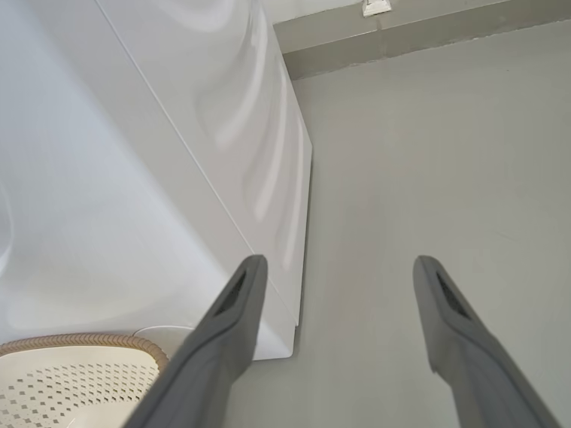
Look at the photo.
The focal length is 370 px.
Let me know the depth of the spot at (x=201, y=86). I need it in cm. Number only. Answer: 33.0
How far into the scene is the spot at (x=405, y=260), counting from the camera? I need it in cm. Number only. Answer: 51.2
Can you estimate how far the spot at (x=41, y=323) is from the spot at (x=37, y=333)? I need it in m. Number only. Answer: 0.032
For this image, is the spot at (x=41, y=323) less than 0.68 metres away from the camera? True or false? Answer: True.
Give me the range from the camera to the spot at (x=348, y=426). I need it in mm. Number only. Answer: 388
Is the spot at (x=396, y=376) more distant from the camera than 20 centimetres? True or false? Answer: True.
